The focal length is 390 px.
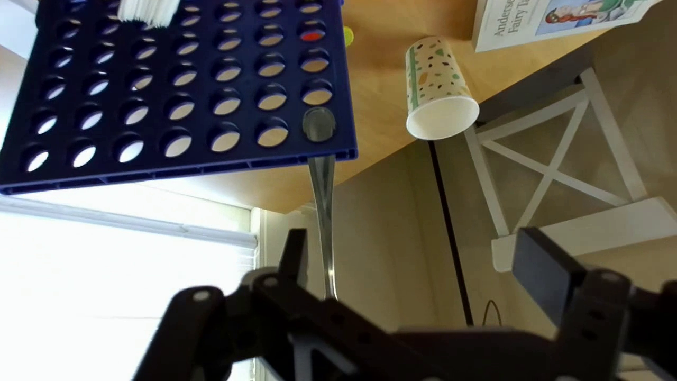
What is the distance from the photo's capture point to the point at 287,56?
30.6 centimetres

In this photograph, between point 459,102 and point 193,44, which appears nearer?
point 193,44

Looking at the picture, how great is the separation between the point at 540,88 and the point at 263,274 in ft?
3.72

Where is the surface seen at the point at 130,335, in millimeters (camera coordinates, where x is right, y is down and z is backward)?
(-391, 265, -721)

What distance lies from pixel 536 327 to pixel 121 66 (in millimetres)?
1177

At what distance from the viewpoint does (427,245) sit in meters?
1.35

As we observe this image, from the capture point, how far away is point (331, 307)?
9.5 centimetres

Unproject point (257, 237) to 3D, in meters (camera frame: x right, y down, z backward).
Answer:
(-0.208, 0.110, -0.966)

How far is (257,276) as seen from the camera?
0.12m

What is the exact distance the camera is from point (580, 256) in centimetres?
106.9

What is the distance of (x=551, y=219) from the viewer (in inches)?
41.62

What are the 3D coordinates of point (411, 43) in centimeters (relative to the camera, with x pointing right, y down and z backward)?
(9.1, -19.3, -50.3)

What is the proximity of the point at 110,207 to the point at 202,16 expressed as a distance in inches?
23.25

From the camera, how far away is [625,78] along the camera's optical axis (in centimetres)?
98.2

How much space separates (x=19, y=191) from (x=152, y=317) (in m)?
0.56

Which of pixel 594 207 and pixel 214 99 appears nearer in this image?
pixel 214 99

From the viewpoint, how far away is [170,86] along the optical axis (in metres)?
0.30

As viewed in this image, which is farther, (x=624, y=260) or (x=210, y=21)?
(x=624, y=260)

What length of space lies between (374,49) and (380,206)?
0.83m

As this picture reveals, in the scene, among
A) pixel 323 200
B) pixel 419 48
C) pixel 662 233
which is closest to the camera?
pixel 323 200

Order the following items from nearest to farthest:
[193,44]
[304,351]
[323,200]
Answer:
[304,351] → [323,200] → [193,44]

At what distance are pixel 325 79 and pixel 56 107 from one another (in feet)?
0.67

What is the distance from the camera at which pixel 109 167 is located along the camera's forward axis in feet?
0.88
